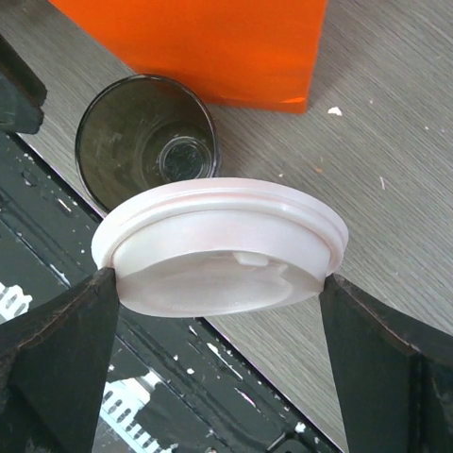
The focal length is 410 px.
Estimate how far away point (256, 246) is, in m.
0.119
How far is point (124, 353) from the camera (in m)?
0.351
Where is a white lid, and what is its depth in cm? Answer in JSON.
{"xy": [218, 245], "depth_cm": 11.8}
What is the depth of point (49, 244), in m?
0.357
